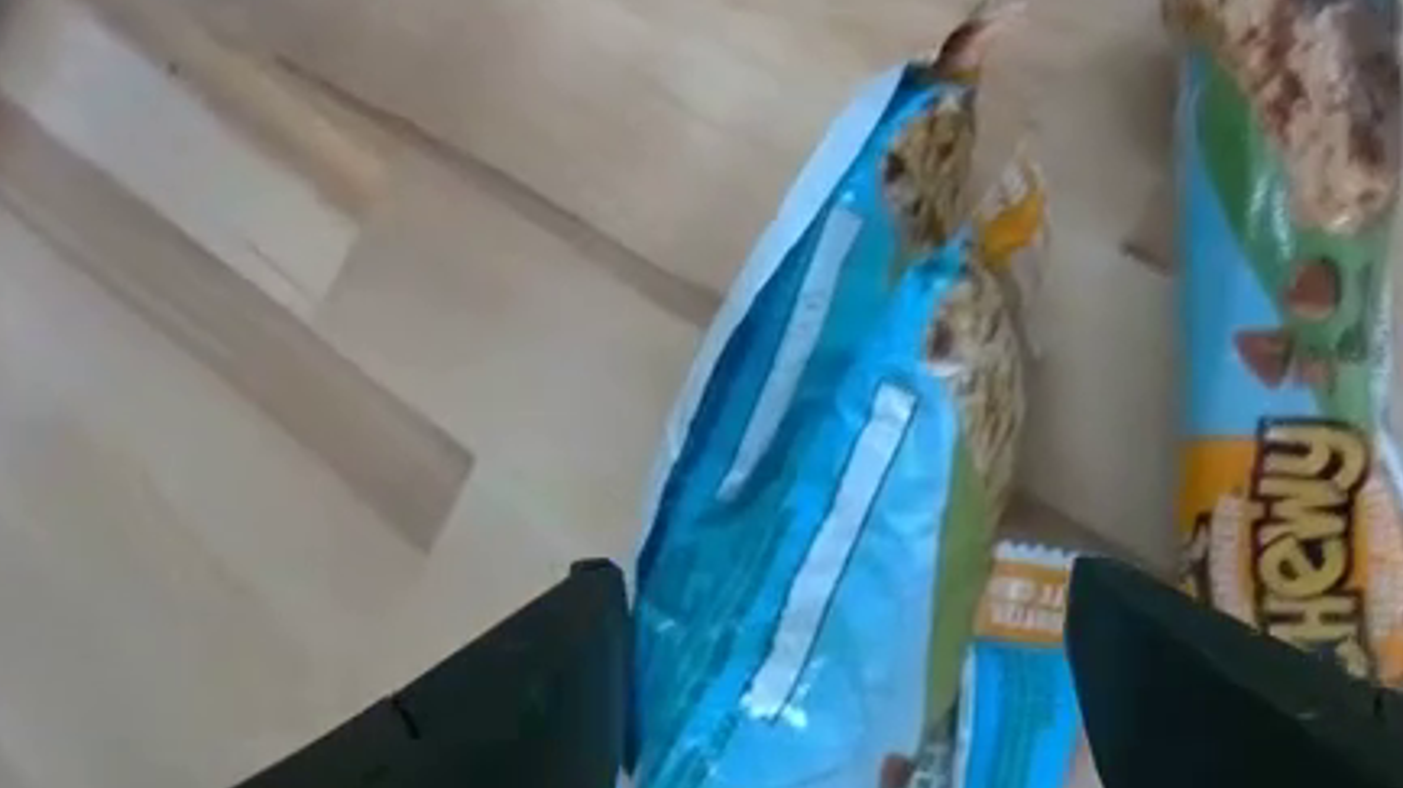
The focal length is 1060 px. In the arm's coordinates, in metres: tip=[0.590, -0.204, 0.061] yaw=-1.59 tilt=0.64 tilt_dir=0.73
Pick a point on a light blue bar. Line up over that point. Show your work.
Light blue bar: at (827, 682)
Going straight down, the gripper lands at: (951, 597)
Offset right in the image ≈ -0.014 m
Offset up in the image ≈ -0.010 m
Image right, in the arm's axes = (cos(yaw), sin(yaw)) = (cos(-1.59), sin(-1.59)) = (-0.019, -1.000)
Image up, in the arm's axes = (-sin(yaw), cos(yaw)) = (1.000, -0.019)
Move = offset right × image right + offset up × image up = -0.014 × (-0.019, -1.000) + (-0.010) × (1.000, -0.019) = (-0.010, 0.014) m
Goal = tip + move = (0.590, -0.204) + (-0.010, 0.014) = (0.580, -0.190) m
Distance to move = √((-0.010)² + 0.014²) = 0.017 m
Lined up to begin with (within 0.02 m)? 0.017 < 0.02, so yes
